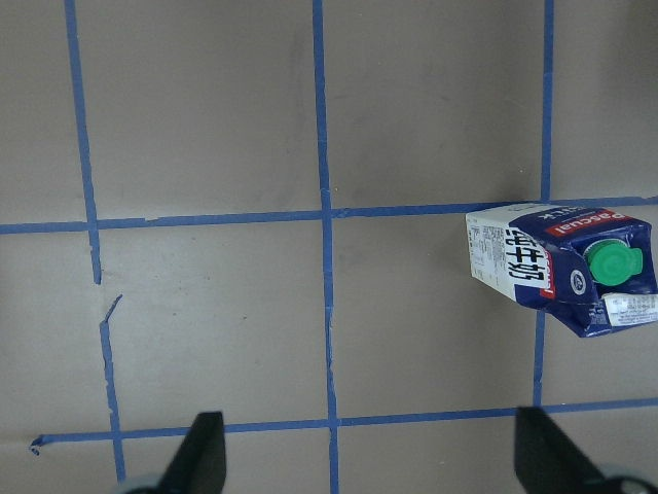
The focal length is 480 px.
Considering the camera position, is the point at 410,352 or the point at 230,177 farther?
the point at 410,352

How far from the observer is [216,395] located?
21.12 inches

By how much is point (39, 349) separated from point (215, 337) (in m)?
0.192

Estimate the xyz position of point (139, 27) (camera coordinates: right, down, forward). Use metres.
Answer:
(-0.194, -0.215, 0.471)

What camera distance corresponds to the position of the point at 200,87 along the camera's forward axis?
0.482 meters

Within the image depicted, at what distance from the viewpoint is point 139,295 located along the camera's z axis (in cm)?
51.4

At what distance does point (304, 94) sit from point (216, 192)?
138 mm

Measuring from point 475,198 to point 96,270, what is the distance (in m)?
0.414

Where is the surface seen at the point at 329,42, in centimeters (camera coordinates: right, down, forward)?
(-0.6, -20.3, 48.1)

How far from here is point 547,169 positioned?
0.512 m

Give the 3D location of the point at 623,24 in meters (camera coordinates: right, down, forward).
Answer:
(0.300, -0.228, 0.490)

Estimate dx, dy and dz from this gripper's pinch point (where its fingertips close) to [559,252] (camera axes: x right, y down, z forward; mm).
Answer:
(155, -53, 190)

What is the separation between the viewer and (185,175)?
49.6 centimetres

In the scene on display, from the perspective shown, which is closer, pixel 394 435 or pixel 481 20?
pixel 481 20

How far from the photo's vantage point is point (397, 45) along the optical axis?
0.484 meters

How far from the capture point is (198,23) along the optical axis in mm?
472

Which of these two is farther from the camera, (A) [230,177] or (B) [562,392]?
(B) [562,392]

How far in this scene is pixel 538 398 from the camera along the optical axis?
555mm

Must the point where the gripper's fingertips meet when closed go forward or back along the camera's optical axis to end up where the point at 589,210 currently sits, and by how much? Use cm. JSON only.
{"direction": "forward", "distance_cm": 20.9}

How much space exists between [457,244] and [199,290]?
28.5cm

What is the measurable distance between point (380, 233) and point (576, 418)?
325 millimetres

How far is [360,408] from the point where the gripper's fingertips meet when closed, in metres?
0.408

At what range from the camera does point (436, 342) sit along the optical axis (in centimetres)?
53.7

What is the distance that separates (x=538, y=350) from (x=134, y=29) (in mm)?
552

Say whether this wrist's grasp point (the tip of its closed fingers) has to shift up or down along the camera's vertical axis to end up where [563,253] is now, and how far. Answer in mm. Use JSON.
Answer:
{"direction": "up", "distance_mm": 53}
